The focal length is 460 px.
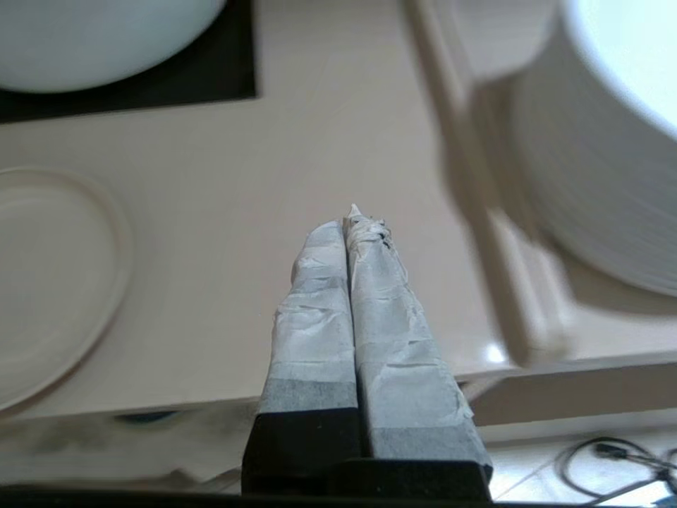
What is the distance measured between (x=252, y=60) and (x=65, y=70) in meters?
0.17

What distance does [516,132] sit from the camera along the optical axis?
352mm

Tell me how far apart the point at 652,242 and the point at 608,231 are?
2.4 cm

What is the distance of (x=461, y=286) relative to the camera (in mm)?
333

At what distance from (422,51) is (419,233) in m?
0.20

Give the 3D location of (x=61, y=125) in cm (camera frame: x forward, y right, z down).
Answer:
(39.4, -25.2, -11.7)

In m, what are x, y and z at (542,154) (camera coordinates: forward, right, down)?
(0.321, 0.140, -0.069)

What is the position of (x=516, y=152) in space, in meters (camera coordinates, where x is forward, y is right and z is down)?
(0.354, 0.135, -0.077)

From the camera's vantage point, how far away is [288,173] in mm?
375

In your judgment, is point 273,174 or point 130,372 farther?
point 273,174

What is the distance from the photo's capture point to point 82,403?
0.934ft

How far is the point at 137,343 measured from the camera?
0.30m

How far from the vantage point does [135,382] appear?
0.29m

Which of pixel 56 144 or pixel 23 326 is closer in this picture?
pixel 23 326

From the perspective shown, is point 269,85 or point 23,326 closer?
point 23,326

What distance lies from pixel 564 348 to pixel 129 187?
0.34 m

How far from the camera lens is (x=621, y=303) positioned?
0.33 metres

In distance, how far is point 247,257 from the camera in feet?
1.11

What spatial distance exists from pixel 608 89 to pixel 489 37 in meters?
0.24

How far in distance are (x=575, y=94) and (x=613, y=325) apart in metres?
0.16

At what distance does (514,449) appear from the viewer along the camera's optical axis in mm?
1120
